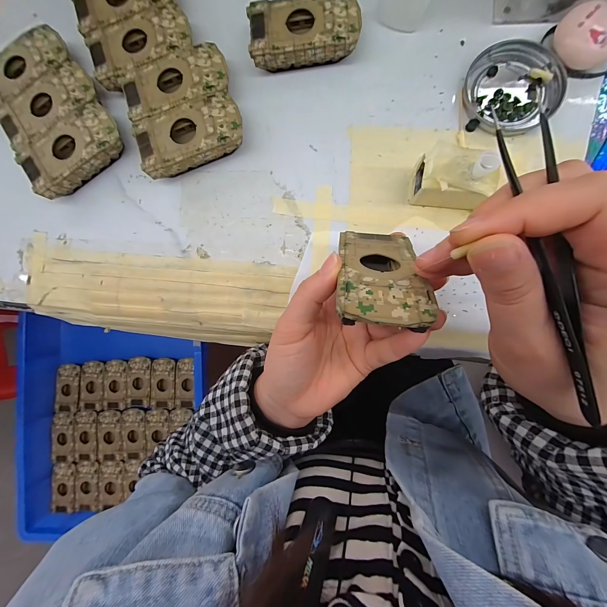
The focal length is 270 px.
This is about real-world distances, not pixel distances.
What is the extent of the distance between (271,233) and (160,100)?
15.5cm

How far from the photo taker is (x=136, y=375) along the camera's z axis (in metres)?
0.549

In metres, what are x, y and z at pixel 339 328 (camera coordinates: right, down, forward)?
(0.028, 0.019, 0.206)

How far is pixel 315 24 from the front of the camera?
9.31 inches

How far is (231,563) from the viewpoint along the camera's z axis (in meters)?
0.142

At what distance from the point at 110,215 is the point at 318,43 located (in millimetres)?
250

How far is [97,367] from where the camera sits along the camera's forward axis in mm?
559

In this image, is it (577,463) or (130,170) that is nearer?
(577,463)

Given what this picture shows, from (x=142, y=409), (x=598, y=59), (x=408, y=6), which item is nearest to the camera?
(x=598, y=59)

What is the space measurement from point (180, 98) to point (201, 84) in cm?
2.2

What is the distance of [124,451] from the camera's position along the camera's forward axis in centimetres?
54.4

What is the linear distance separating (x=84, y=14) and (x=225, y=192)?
0.707ft

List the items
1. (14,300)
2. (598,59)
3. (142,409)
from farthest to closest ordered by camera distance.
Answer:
(142,409) > (14,300) > (598,59)

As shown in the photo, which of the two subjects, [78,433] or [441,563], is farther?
[78,433]

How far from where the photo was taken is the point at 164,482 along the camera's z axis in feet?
0.830

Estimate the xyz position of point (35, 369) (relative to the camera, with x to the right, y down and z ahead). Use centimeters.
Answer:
(-53.4, 13.2, 53.9)

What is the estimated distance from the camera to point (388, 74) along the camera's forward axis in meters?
0.250

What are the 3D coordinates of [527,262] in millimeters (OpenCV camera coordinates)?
(84, -15, 102)

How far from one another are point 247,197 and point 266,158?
0.042m

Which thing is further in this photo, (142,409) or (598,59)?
(142,409)

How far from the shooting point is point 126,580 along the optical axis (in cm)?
13.0

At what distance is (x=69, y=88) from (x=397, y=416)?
47.1 centimetres

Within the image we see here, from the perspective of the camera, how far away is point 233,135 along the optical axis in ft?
0.791
